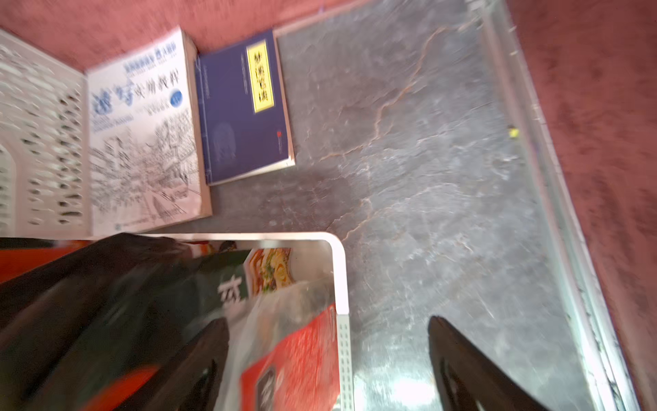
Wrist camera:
Prompt: How far does the navy book at pixel <245, 124> extend at its longest?
Response: 0.183 m or so.

Prompt: Distance from the navy book at pixel <245, 124> to the sketch book at pixel <101, 159>?
Response: The distance is about 0.238 m.

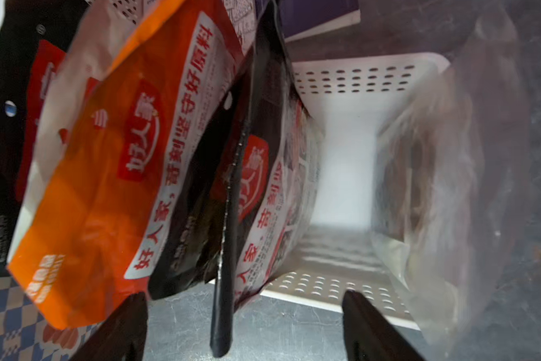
Prompt: How far does the red label at pixel <143, 129> extend at its longest?
Response: 0.046 m or so.

Prompt: Distance from the large orange-red condiment packet at pixel <83, 260> to the red label at pixel <143, 129>?
Response: The distance is about 0.065 m.

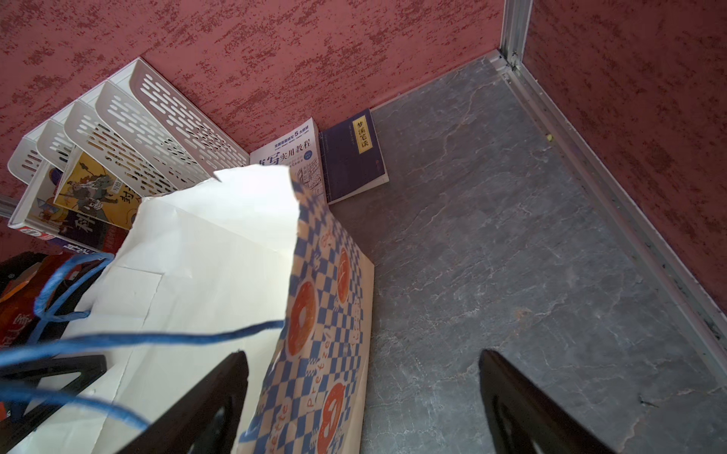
Prompt: Distance from the white perforated basket at pixel <87, 129> to the navy book at pixel <352, 159>?
Response: The distance is about 0.490 m.

